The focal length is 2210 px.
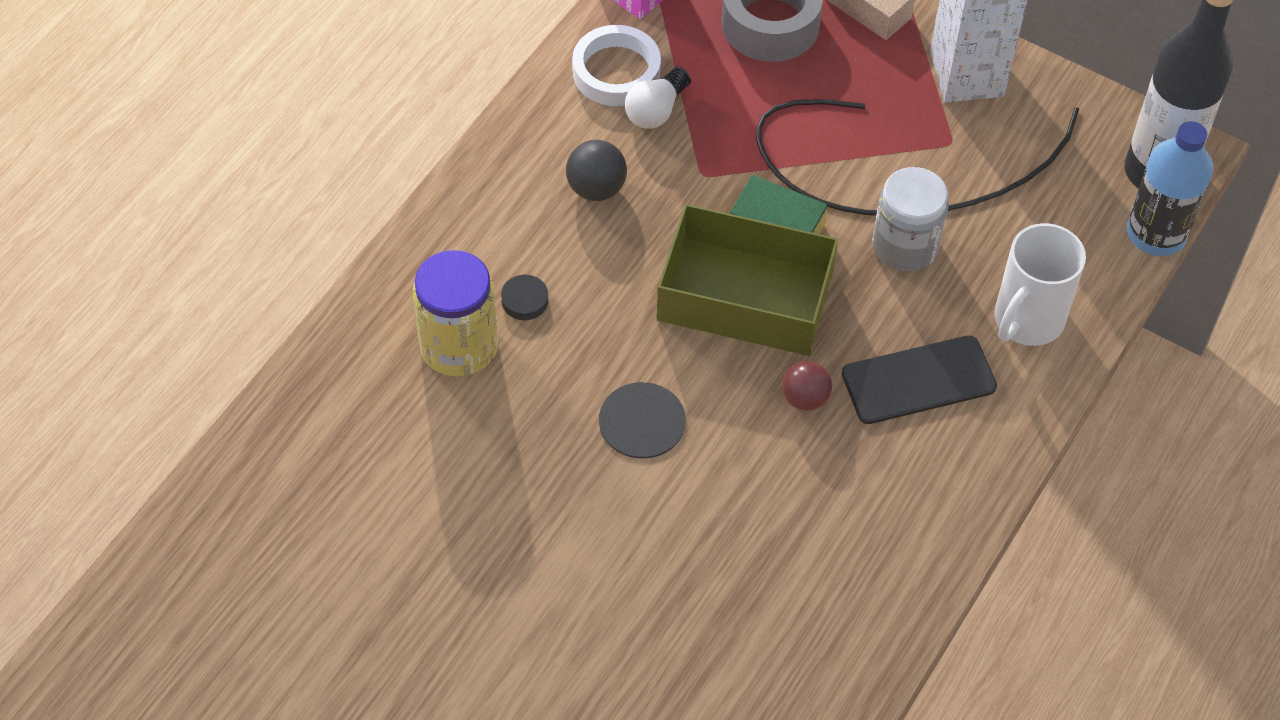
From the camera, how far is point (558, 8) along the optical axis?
143.49 inches

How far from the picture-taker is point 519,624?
2.142m

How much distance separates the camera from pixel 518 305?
232.6 centimetres

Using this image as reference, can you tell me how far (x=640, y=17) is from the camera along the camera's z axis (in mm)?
2556

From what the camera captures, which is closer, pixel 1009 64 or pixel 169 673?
pixel 169 673

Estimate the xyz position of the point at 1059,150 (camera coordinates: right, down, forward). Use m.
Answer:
(0.468, -0.234, 2.458)

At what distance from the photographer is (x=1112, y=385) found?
326.3 cm

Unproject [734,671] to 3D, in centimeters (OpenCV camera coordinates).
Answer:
(9.1, 29.9, 211.8)

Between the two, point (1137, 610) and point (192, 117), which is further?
point (192, 117)

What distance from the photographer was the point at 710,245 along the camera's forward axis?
7.824ft

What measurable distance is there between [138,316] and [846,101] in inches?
51.03

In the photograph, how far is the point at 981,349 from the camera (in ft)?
7.585

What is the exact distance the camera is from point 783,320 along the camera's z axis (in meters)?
2.271

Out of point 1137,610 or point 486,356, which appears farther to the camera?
point 1137,610

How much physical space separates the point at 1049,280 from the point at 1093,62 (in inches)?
28.01

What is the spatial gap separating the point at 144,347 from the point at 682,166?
1.157 meters

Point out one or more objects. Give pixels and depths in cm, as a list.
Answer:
- bin [746, 279]: 236.1 cm

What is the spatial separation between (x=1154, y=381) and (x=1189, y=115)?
3.322 feet
